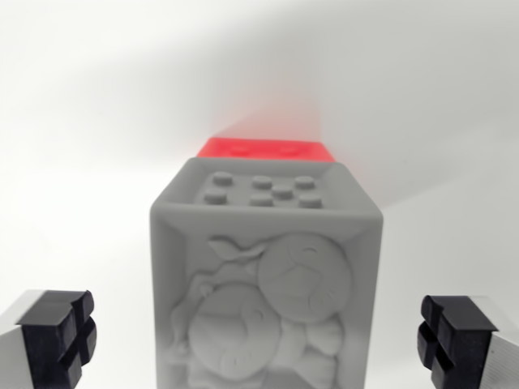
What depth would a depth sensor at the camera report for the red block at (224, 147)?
18.1 cm from the camera.
